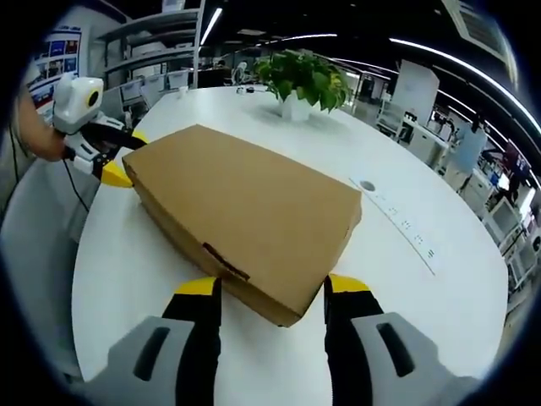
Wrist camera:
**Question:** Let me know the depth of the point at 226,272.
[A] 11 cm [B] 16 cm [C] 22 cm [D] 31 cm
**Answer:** A

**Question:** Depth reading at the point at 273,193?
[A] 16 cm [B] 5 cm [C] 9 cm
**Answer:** A

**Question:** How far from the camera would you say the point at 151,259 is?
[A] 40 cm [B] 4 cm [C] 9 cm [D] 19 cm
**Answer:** D

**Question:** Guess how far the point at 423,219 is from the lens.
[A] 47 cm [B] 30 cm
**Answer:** B

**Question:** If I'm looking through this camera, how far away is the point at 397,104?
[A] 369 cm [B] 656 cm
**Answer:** A

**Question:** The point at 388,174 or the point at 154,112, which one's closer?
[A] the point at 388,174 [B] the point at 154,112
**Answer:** A

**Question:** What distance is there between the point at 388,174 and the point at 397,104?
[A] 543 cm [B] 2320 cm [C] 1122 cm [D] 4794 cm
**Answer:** A

